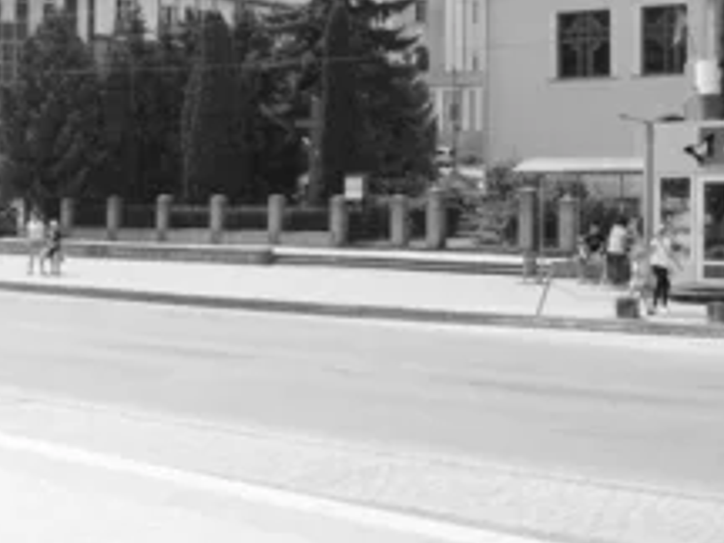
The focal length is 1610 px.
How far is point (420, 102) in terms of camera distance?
196ft

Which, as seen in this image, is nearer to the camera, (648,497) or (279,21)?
(648,497)

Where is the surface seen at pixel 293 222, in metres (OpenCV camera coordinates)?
(-2.12, -1.50, 49.89)

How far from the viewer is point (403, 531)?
9563mm

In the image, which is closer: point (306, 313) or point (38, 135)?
point (306, 313)

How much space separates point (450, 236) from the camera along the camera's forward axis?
1838 inches

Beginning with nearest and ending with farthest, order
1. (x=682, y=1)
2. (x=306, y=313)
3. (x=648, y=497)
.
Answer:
(x=648, y=497)
(x=306, y=313)
(x=682, y=1)

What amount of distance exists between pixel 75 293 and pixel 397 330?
10.3m

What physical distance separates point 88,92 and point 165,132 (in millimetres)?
3216

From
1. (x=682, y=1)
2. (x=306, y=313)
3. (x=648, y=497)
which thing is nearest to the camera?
(x=648, y=497)

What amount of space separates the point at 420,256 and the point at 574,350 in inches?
811

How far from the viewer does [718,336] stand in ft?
82.4

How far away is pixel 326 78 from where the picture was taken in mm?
51903

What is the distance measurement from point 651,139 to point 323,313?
7.72 m

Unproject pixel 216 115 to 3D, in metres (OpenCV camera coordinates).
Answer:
(-4.95, -5.32, 54.82)

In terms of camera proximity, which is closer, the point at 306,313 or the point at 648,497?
the point at 648,497

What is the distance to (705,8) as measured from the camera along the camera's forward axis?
50.9 metres

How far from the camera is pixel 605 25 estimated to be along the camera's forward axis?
5404 cm

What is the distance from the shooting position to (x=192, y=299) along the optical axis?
102ft

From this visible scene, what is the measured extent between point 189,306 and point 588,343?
944 cm

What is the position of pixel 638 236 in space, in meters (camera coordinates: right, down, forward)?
(6.33, -0.85, 38.69)

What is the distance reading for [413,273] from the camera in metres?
40.9

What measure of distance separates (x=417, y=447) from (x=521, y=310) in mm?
16362
